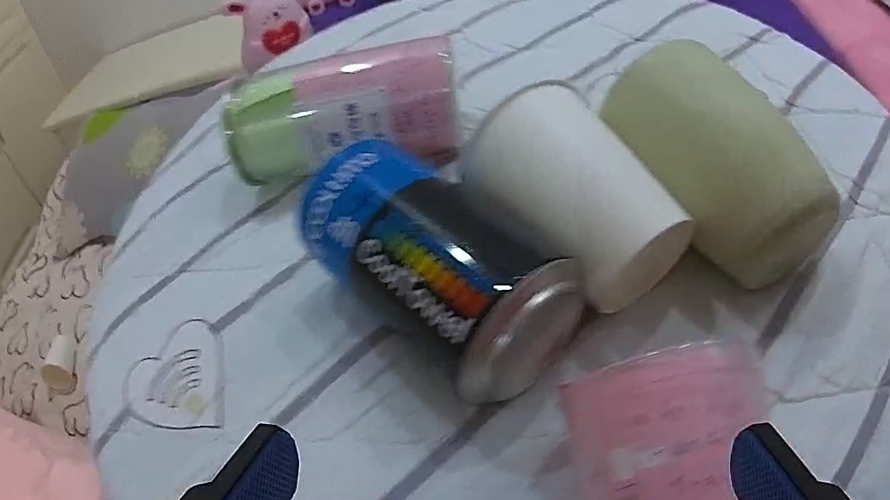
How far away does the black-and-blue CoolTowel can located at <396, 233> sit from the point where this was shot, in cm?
It's roughly 18.2 cm from the lens.
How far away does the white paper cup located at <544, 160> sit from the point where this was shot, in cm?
It's roughly 20.3 cm from the lens.
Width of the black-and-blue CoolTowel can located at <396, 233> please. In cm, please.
Around 5.1 cm across.
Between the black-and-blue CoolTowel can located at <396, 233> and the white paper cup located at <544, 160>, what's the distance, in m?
Estimated: 0.065 m.
